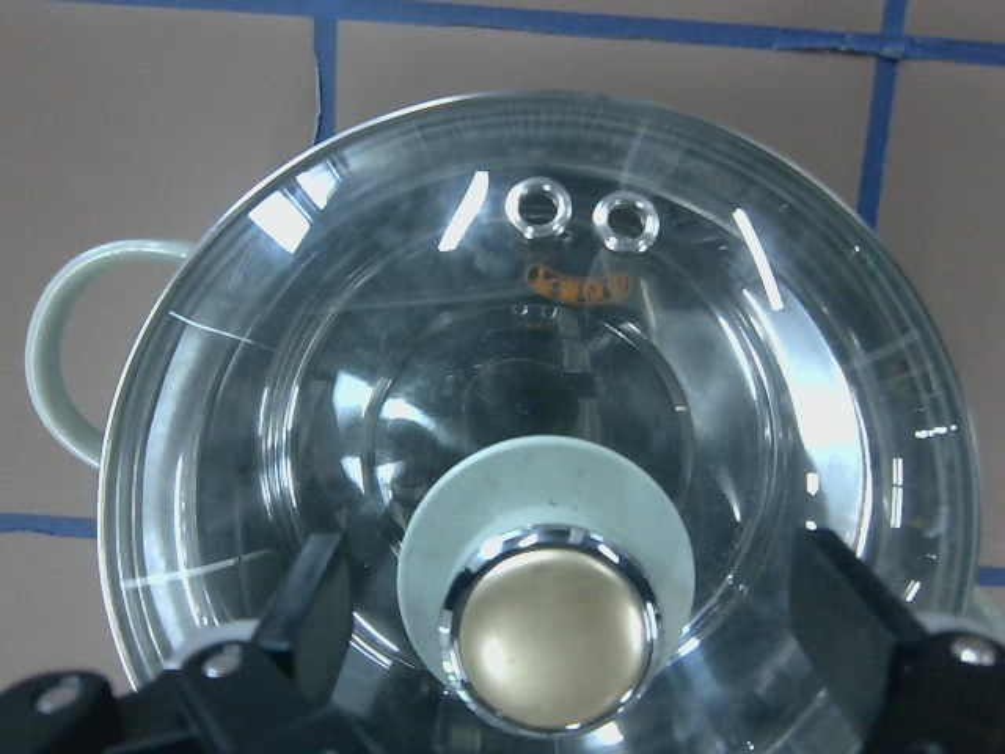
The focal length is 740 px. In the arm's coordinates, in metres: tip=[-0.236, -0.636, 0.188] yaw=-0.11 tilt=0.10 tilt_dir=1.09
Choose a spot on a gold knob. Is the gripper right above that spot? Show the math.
Gold knob: pixel (550, 630)
Going straight down, the gripper lands at: (568, 552)
Error right in the image ~ -0.005 m
Error up in the image ~ -0.008 m
Image right, in the arm's axes = (cos(yaw), sin(yaw)) = (cos(-0.11), sin(-0.11)) = (0.994, -0.110)
Image up, in the arm's axes = (-sin(yaw), cos(yaw)) = (0.110, 0.994)
Move = error right * image right + error up * image up = -0.005 * (0.994, -0.110) + (-0.008) * (0.110, 0.994) = (-0.006, -0.007) m
Target = tip + move = (-0.236, -0.636) + (-0.006, -0.007) = (-0.242, -0.643) m
Length of the move = sqrt((-0.006)**2 + (-0.007)**2) = 0.009 m
Lined up (within 0.02 m)? 0.009 < 0.02, so yes
